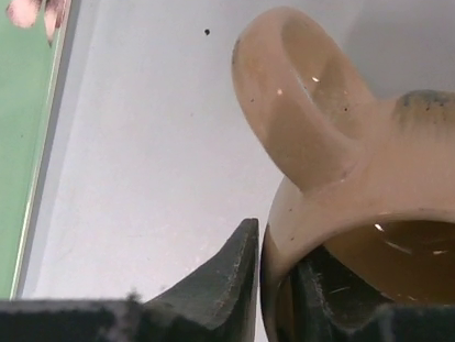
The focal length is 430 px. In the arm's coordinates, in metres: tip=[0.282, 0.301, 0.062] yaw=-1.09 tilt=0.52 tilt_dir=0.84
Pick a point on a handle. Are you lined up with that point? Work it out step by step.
Handle: at (300, 89)
Where the gripper would land: (296, 177)
Offset right in the picture ≈ 0.014 m
Offset up in the picture ≈ 0.055 m
Picture right, in the arm's axes = (cos(yaw), sin(yaw)) = (cos(-1.09), sin(-1.09)) = (0.462, -0.887)
Picture up, in the arm's axes = (-sin(yaw), cos(yaw)) = (0.887, 0.462)
Move = offset right × picture right + offset up × picture up = 0.014 × (0.462, -0.887) + 0.055 × (0.887, 0.462) = (0.055, 0.013) m
Target = tip + move = (0.282, 0.301) + (0.055, 0.013) = (0.337, 0.314) m
Distance to move = √(0.055² + 0.013²) = 0.057 m
Lined up (within 0.02 m)? 0.057 ≥ 0.02, so no
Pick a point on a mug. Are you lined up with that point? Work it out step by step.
Mug: at (444, 196)
Where the gripper would land: (296, 177)
Offset right in the picture ≈ 0.046 m
Offset up in the picture ≈ 0.037 m, after correcting for the viewing angle (in raw pixels, the point is below the landing spot)
Picture right, in the arm's axes = (cos(yaw), sin(yaw)) = (cos(-1.09), sin(-1.09)) = (0.462, -0.887)
Picture up, in the arm's axes = (-sin(yaw), cos(yaw)) = (0.887, 0.462)
Move = offset right × picture right + offset up × picture up = 0.046 × (0.462, -0.887) + 0.037 × (0.887, 0.462) = (0.054, -0.024) m
Target = tip + move = (0.282, 0.301) + (0.054, -0.024) = (0.336, 0.277) m
Distance to move = √(0.054² + (-0.024)²) = 0.059 m
Lined up (within 0.02 m)? 0.059 ≥ 0.02, so no
